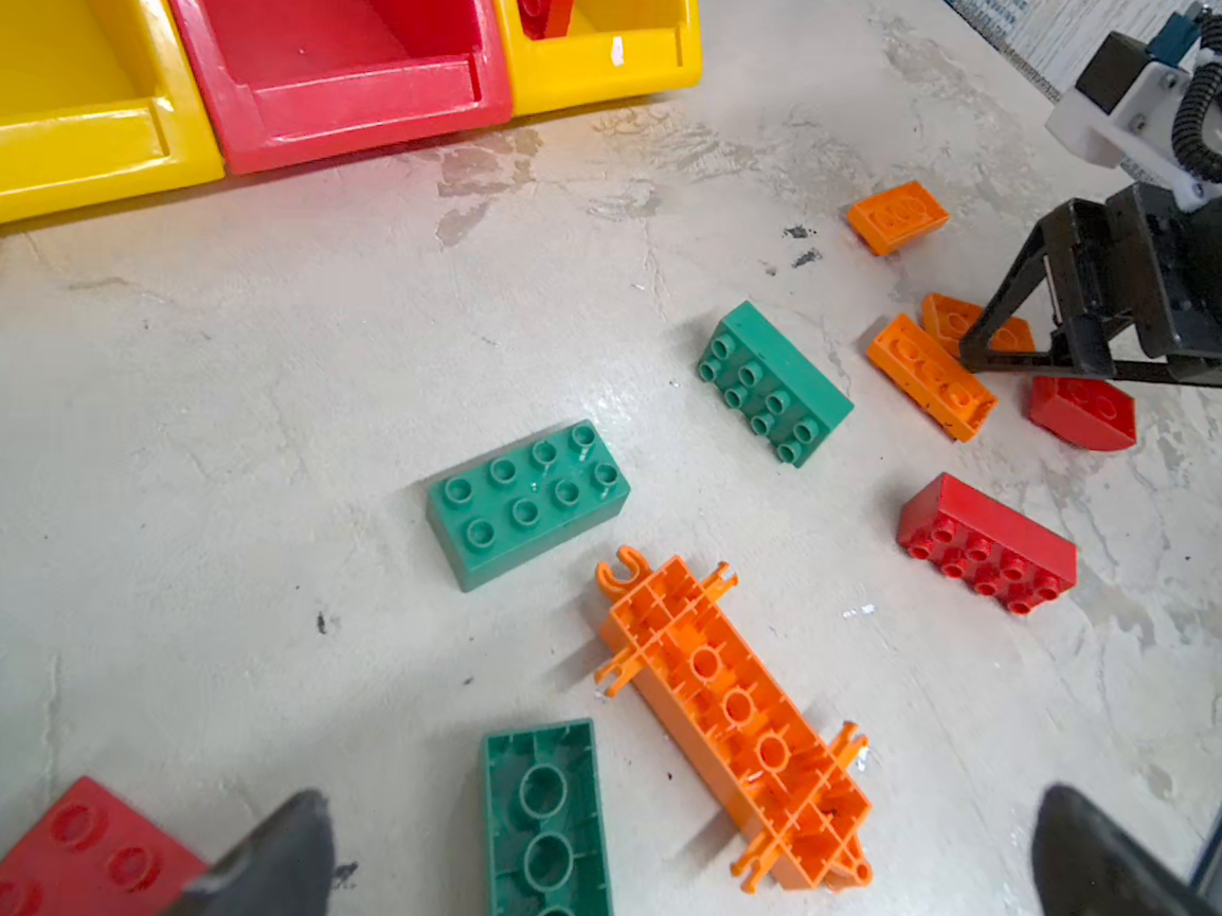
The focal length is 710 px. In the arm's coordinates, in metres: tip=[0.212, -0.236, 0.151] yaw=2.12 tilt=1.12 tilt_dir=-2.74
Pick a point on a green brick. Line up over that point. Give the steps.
Green brick: at (547, 854)
Going straight down, the gripper lands at: (534, 896)
Error right in the picture ≈ 0.003 m
Error up in the picture ≈ 0.009 m
Picture right, in the arm's axes = (cos(yaw), sin(yaw)) = (cos(2.12), sin(2.12)) = (-0.522, 0.853)
Picture up, in the arm's axes = (-sin(yaw), cos(yaw)) = (-0.853, -0.522)
Move = error right × picture right + error up × picture up = 0.003 × (-0.522, 0.853) + 0.009 × (-0.853, -0.522) = (-0.009, -0.002) m
New position = tip + move = (0.212, -0.236) + (-0.009, -0.002) = (0.203, -0.238) m
Length of the move = √((-0.009)² + (-0.002)²) = 0.009 m
Lined up before moving (within 0.02 m)? 0.009 < 0.02, so yes
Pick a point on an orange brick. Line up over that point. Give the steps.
Orange brick: at (908, 356)
Going straight down, the gripper lands at: (534, 896)
Error right in the picture ≈ 0.161 m
Error up in the picture ≈ 0.215 m
Picture right, in the arm's axes = (cos(yaw), sin(yaw)) = (cos(2.12), sin(2.12)) = (-0.522, 0.853)
Picture up, in the arm's axes = (-sin(yaw), cos(yaw)) = (-0.853, -0.522)
Move = error right × picture right + error up × picture up = 0.161 × (-0.522, 0.853) + 0.215 × (-0.853, -0.522) = (-0.267, 0.025) m
New position = tip + move = (0.212, -0.236) + (-0.267, 0.025) = (-0.055, -0.211) m
Length of the move = √((-0.267)² + 0.025²) = 0.268 m
Lined up before moving (within 0.02 m)? 0.268 ≥ 0.02, so no
